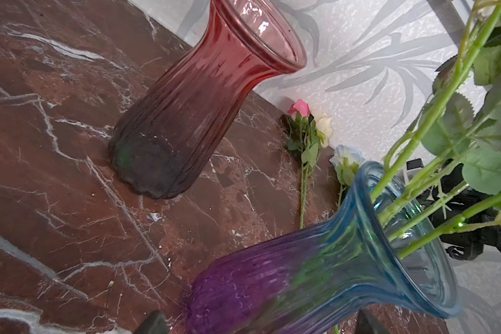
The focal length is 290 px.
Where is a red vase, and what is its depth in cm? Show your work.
Pixel: (169, 133)
Edge pixels: (147, 195), (270, 1)
Size in the image = sqrt((270 - 147)^2 + (195 - 1)^2) = 230 px
Physical size: about 22.5 cm
Distance = focal length * physical size / size in the image = 290 * 22.5 / 230 = 28.4 cm
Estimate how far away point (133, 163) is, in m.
0.296
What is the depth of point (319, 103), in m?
0.733
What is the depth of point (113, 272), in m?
0.267
